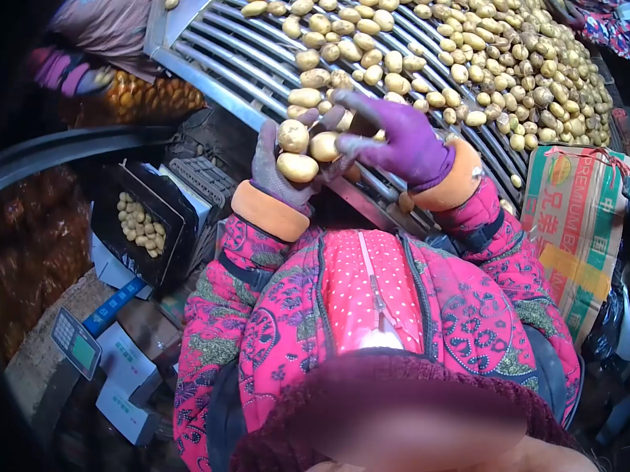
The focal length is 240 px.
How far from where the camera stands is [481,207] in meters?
0.23

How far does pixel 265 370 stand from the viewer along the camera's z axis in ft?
0.52

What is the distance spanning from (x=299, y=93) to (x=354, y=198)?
20.7cm

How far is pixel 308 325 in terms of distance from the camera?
19.5cm

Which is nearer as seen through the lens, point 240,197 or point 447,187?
point 447,187

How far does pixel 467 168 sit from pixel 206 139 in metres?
1.27

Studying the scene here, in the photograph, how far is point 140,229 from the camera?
75.4 cm

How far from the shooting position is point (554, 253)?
0.886 ft

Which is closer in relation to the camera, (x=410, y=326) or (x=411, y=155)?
(x=410, y=326)

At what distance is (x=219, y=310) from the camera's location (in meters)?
0.29

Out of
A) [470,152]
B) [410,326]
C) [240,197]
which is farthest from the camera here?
[240,197]

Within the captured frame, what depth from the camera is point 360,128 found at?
0.28 meters

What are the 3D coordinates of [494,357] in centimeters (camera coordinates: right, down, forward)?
(12.1, 8.5, 11.7)

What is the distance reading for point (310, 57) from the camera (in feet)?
1.07

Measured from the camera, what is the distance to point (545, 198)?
11.90 inches

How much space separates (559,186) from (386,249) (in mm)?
383

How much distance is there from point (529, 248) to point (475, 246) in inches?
3.51

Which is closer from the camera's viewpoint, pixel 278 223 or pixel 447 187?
pixel 447 187

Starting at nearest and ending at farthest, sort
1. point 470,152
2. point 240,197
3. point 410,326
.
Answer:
point 410,326 → point 470,152 → point 240,197

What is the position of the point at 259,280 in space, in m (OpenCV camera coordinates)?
(-0.080, 0.063, 0.337)

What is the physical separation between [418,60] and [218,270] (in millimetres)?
474

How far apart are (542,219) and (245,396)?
1.762 feet

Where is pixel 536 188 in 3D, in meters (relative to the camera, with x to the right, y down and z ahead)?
(0.450, -0.103, 0.336)
